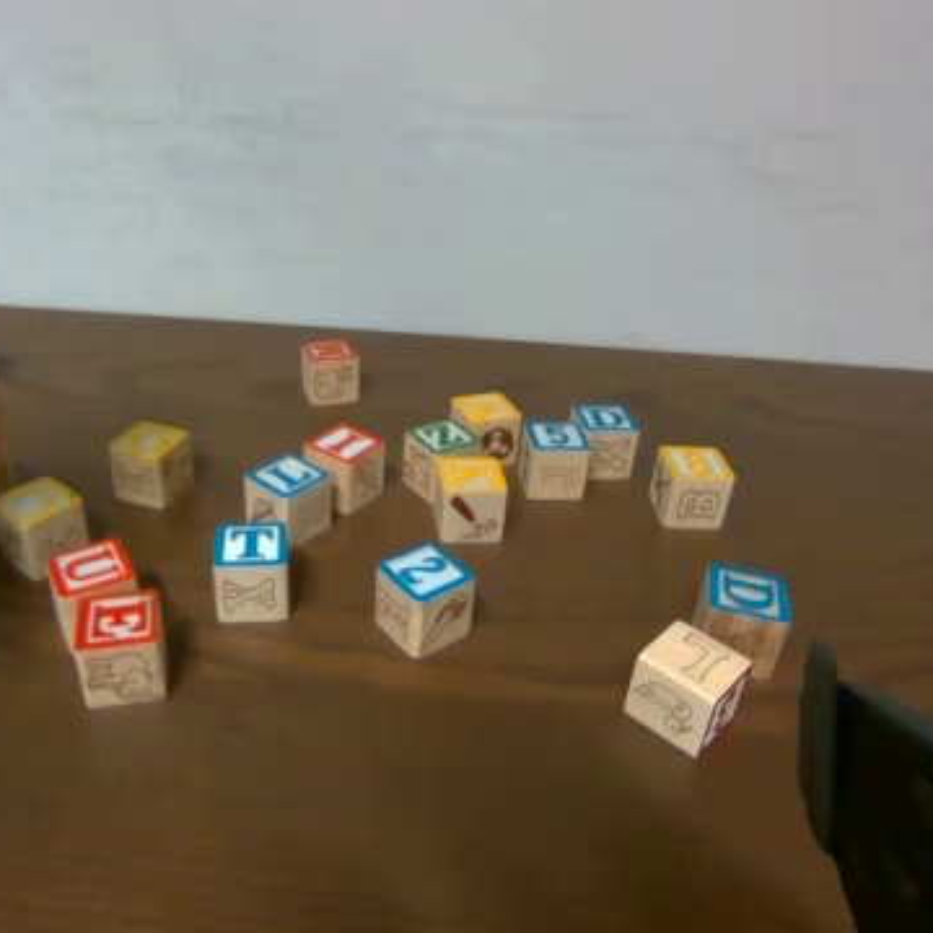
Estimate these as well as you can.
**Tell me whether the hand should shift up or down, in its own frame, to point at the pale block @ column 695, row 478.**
Down

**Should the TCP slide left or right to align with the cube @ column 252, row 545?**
Left

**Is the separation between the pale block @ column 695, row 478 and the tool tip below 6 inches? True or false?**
False

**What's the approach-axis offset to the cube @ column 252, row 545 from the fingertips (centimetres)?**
23.1 centimetres

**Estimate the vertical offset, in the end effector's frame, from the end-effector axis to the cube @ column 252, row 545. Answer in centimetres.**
Down 10.4 centimetres

